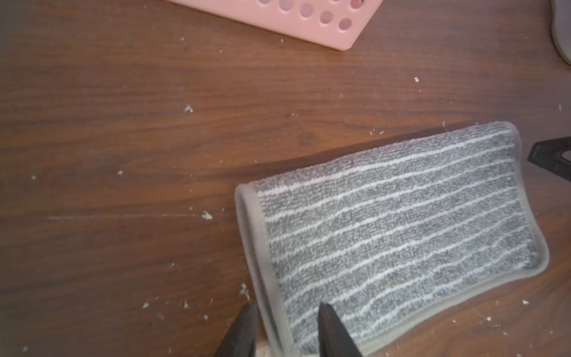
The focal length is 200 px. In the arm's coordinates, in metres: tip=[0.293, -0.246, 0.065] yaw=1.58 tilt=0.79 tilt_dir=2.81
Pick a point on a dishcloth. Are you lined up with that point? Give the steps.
Dishcloth: pixel (387, 232)
Spot straight below the gripper: (270, 287)
Gap right in the picture ≈ 0.087 m
Gap up in the picture ≈ 0.031 m
Picture right, in the arm's axes = (cos(yaw), sin(yaw)) = (cos(1.58), sin(1.58)) = (-0.009, 1.000)
Picture up, in the arm's axes = (-sin(yaw), cos(yaw)) = (-1.000, -0.009)
Move = gap right × picture right + gap up × picture up = 0.087 × (-0.009, 1.000) + 0.031 × (-1.000, -0.009) = (-0.032, 0.087) m
Goal = tip + move = (0.293, -0.246) + (-0.032, 0.087) = (0.261, -0.159) m
Length of the move = √((-0.032)² + 0.087²) = 0.093 m
Lined up (within 0.02 m)? 0.093 ≥ 0.02, so no
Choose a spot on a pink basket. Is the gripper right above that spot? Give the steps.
Pink basket: pixel (328, 23)
Spot straight below the gripper: (270, 287)
Gap right in the picture ≈ 0.034 m
Gap up in the picture ≈ 0.172 m
Picture right, in the arm's axes = (cos(yaw), sin(yaw)) = (cos(1.58), sin(1.58)) = (-0.009, 1.000)
Picture up, in the arm's axes = (-sin(yaw), cos(yaw)) = (-1.000, -0.009)
Move = gap right × picture right + gap up × picture up = 0.034 × (-0.009, 1.000) + 0.172 × (-1.000, -0.009) = (-0.172, 0.032) m
Goal = tip + move = (0.293, -0.246) + (-0.172, 0.032) = (0.121, -0.214) m
Length of the move = √((-0.172)² + 0.032²) = 0.175 m
Lined up (within 0.02 m)? 0.175 ≥ 0.02, so no
